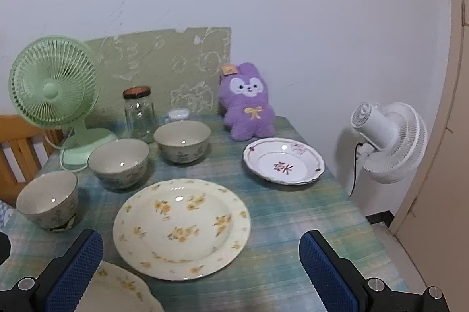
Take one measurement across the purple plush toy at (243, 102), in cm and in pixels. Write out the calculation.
True size: about 11.8 cm
Endpoints: (224, 107), (268, 97)
Apparent size = sqrt((268 - 224)^2 + (107 - 97)^2) = 45 px
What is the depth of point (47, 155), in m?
0.74
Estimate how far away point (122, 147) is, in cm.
49.7
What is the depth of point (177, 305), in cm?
27.1
